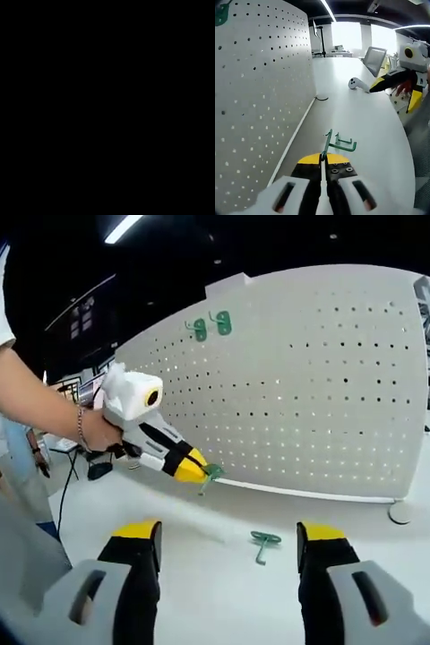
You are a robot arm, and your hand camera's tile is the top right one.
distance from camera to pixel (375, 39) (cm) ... 364.8
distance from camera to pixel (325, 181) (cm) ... 15.3
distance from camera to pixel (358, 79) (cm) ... 44.6
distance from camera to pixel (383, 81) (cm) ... 17.7
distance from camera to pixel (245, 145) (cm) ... 10.1
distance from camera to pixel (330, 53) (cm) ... 296.9
